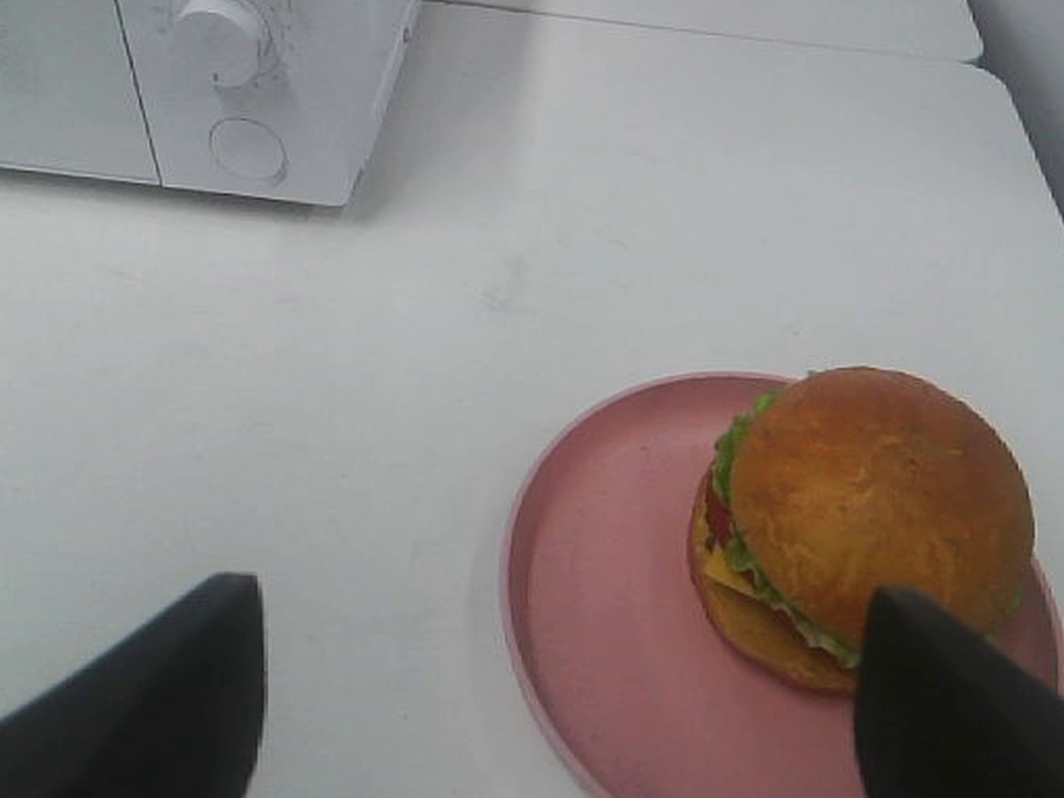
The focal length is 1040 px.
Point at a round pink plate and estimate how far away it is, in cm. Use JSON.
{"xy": [605, 641], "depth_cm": 37.4}
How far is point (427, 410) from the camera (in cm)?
45.1
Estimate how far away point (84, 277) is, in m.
0.49
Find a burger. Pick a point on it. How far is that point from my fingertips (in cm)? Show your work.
Where the fingertips would meet: at (576, 654), depth ≈ 12.0 cm
Burger: at (865, 516), depth ≈ 31.9 cm
Forward = object depth - fingertip depth = 31.9 - 12.0 = 19.9 cm
Right of the fingertips ≈ 8.9 cm
Down from the fingertips ≈ 0.9 cm
Total distance = √(forward² + right² + down²) = √(19.9² + 8.9² + 0.9²) = 21.8 cm
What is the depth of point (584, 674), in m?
0.36
